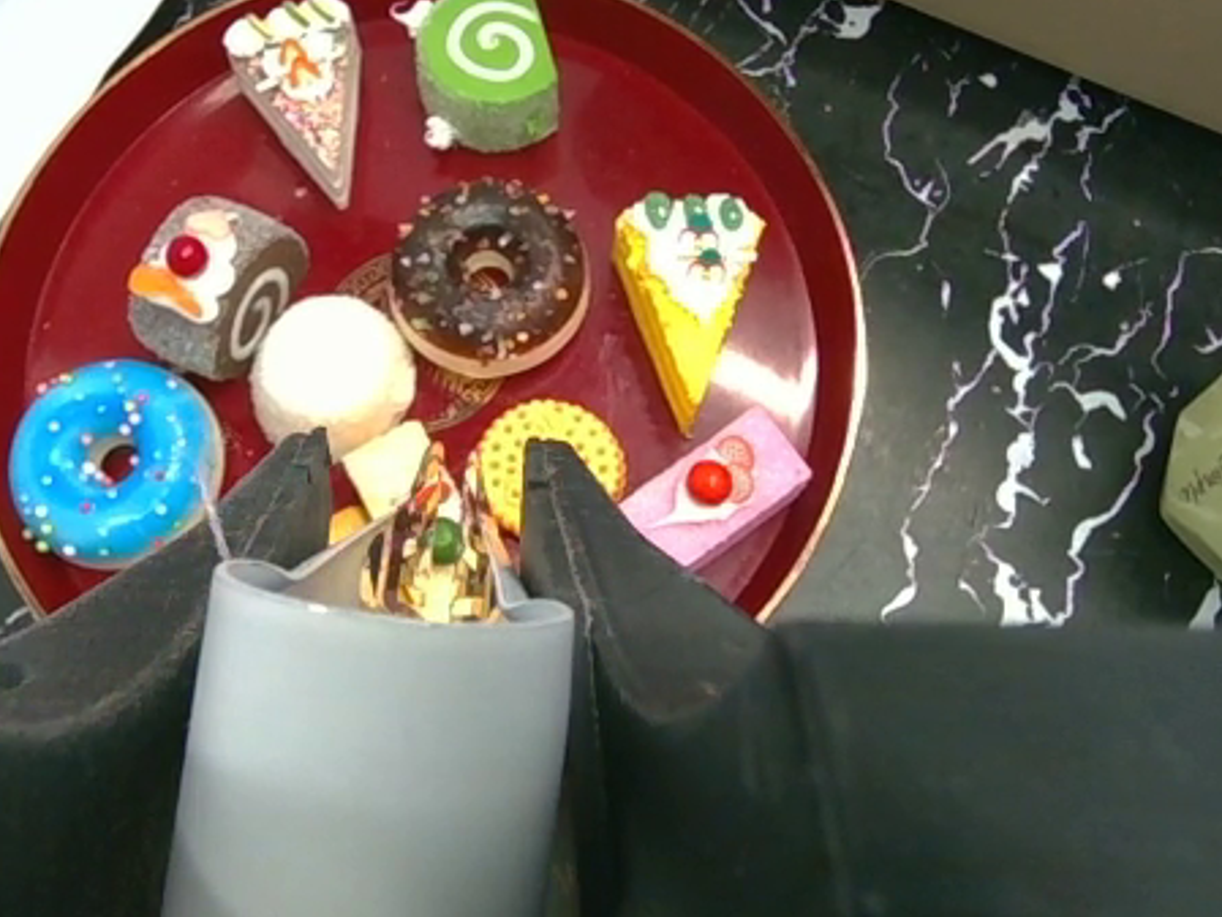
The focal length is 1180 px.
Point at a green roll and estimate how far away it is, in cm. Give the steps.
Pixel: (488, 61)
Endpoints: (421, 86), (551, 46)
Apparent span = √((551 - 421)² + (86 - 46)²) = 136 px
Real span ≈ 4.9 cm
Depth = focal length · real span / apparent span = 1180 · 4.9 / 136 = 42.5 cm
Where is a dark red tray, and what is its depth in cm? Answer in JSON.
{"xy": [23, 243], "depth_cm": 42.5}
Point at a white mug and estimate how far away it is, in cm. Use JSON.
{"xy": [376, 776], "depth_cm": 7.6}
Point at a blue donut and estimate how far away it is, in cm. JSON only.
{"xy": [115, 455], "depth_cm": 39.2}
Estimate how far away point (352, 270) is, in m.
0.432
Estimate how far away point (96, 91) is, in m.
0.453
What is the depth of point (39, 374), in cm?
42.0
